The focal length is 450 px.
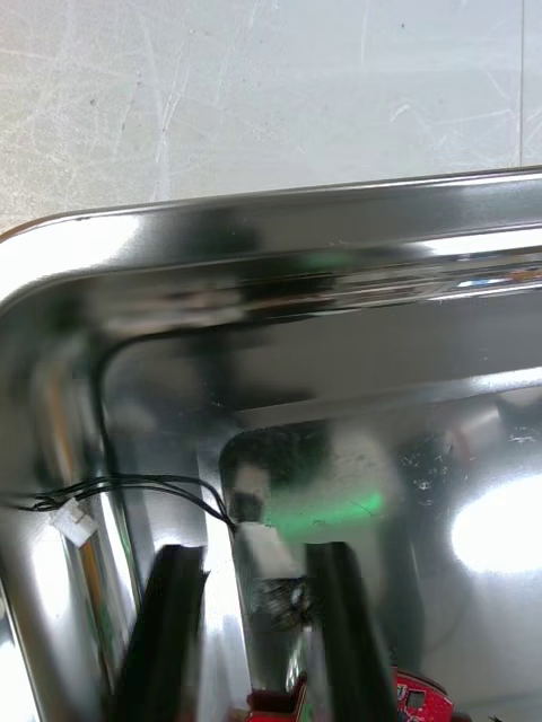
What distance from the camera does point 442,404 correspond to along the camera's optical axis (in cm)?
12.8

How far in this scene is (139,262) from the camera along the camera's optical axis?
83 millimetres

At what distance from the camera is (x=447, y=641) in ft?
0.478

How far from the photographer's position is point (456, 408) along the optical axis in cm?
12.9

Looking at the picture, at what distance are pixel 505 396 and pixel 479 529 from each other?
4.4 centimetres

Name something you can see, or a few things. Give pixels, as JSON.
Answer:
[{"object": "black cable", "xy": [147, 486]}]

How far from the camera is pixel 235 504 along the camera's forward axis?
0.419ft

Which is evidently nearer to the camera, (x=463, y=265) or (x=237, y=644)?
(x=463, y=265)

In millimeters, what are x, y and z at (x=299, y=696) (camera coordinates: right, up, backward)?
(13, -112, -141)

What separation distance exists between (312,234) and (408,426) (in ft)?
0.231

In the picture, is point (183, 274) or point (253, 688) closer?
point (183, 274)

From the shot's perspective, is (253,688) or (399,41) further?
(253,688)

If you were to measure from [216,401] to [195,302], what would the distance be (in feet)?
0.092

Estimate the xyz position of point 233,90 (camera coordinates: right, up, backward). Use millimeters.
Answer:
(-7, 63, -108)

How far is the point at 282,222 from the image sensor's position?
0.276 ft

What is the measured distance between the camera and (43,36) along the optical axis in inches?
3.99

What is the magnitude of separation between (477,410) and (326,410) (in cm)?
4.5

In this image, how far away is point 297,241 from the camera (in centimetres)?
8.5
